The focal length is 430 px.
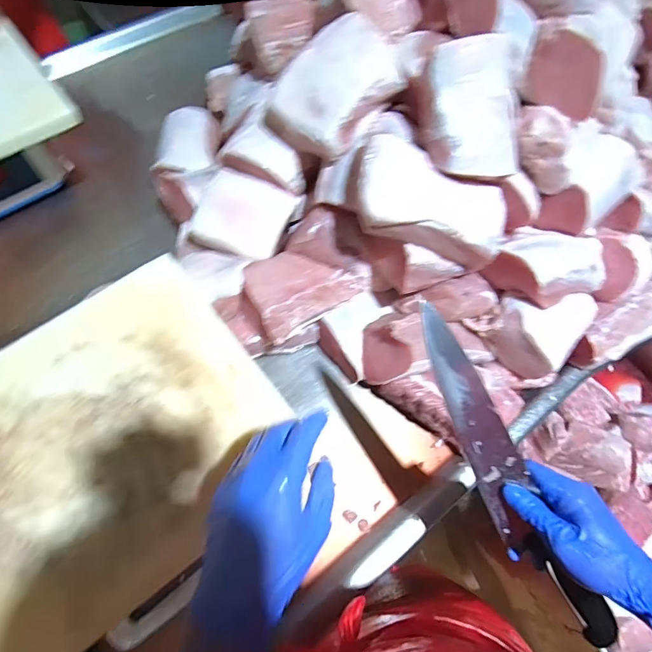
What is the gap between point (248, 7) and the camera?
2.251 feet

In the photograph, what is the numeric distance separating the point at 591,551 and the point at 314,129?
0.547 metres

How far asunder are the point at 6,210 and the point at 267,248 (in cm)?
47.6

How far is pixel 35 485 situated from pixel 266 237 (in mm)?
400

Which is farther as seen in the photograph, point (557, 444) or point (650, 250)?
point (557, 444)

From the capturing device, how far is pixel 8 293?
70.6 cm

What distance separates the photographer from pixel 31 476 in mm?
418

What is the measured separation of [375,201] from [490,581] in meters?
1.006

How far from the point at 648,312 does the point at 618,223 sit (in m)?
0.143

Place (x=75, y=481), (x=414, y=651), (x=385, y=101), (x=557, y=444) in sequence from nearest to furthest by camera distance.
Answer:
(x=414, y=651), (x=75, y=481), (x=385, y=101), (x=557, y=444)

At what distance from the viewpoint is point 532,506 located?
38.6 centimetres

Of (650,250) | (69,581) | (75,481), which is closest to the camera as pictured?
(69,581)

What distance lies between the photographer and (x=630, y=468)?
0.855 meters

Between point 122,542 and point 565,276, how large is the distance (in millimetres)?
591

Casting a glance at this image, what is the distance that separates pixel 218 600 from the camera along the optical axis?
28.2 centimetres

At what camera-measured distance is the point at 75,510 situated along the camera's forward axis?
1.329ft

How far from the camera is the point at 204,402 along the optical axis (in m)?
0.451

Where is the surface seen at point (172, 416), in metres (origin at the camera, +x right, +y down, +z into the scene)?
(-0.159, 0.094, 0.444)

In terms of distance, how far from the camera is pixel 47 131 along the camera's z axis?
638 mm

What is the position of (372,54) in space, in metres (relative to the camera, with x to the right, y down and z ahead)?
(0.060, -0.353, 0.568)

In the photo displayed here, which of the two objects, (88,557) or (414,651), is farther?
(88,557)

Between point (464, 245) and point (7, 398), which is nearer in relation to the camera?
point (7, 398)

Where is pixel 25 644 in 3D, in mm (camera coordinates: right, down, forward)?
(-254, 269, 358)
